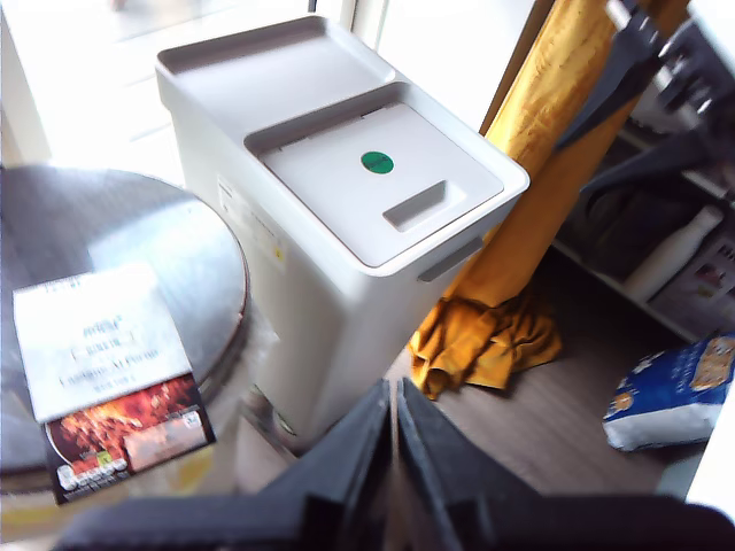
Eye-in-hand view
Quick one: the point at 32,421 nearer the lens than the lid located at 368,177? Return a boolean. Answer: True
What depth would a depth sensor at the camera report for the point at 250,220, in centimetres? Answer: 56.5 cm
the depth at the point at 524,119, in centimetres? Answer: 81.2 cm
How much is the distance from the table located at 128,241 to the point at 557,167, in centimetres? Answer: 70.6 cm
